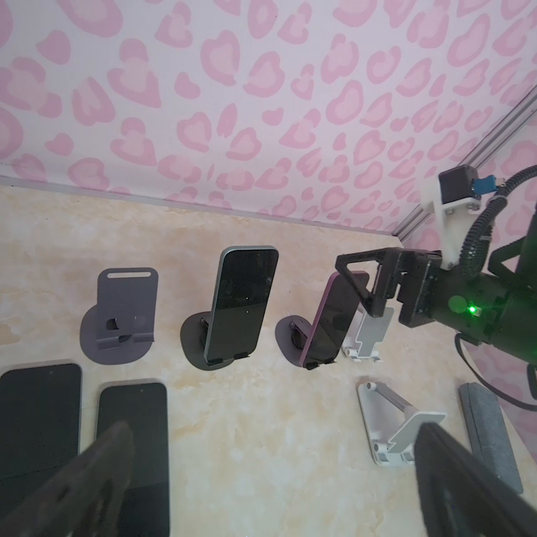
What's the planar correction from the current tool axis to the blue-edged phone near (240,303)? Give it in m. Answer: To line the gripper up with the blue-edged phone near (240,303) in its own frame, it should move 0.034 m to the left and 0.102 m down.
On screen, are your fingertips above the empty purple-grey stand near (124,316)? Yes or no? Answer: No.
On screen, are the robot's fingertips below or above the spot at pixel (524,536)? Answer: The robot's fingertips appear above the spot at pixel (524,536) in the camera image.
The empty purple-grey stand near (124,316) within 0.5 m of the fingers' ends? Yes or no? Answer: yes
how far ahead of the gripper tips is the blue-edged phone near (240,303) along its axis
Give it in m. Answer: About 0.233 m.
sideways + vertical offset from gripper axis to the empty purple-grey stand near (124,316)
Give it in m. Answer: The gripper should go 0.159 m to the left and 0.103 m down.
